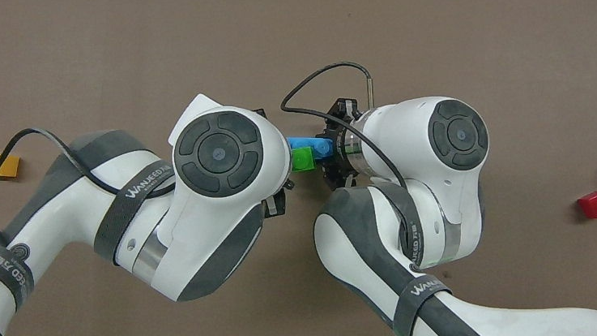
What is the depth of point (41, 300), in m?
0.822
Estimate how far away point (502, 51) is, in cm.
87.5
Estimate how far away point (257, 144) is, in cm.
43.8
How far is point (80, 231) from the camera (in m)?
0.466
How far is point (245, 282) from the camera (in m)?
0.835
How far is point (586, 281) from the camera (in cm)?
83.8
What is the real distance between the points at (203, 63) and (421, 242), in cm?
49.8
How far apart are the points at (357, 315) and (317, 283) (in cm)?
7.6
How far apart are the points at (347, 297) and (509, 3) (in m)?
0.523
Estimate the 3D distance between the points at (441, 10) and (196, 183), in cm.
57.6
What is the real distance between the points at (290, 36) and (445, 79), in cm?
25.5
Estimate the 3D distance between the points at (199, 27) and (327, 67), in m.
0.214
